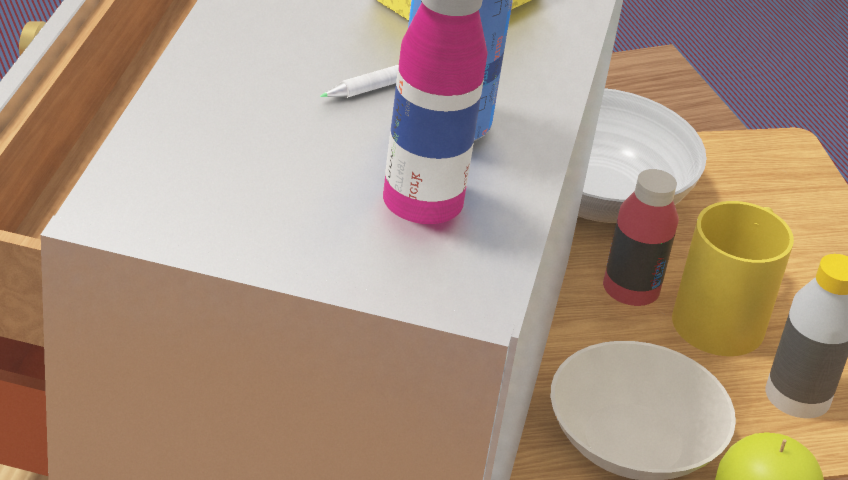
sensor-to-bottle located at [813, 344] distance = 1.26 m
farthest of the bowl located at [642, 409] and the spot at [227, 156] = the bowl located at [642, 409]
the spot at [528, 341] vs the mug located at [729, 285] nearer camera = the spot at [528, 341]
